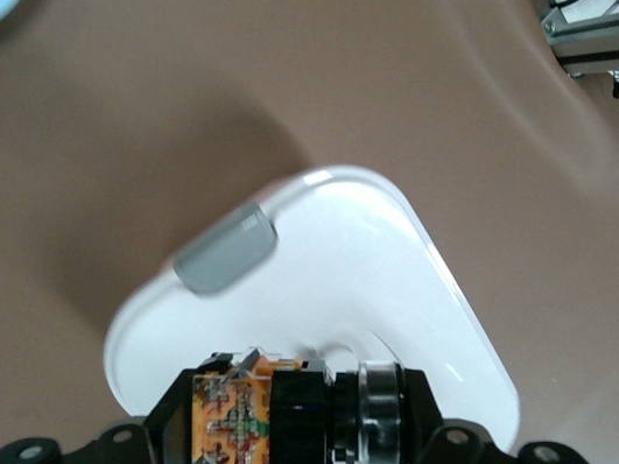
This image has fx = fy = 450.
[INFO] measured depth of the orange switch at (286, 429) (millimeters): 131
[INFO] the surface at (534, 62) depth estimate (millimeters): 478
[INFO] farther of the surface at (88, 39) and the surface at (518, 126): surface at (518, 126)
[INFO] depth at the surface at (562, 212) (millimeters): 541
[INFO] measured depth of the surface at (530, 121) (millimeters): 496
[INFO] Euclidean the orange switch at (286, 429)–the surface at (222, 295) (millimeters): 167
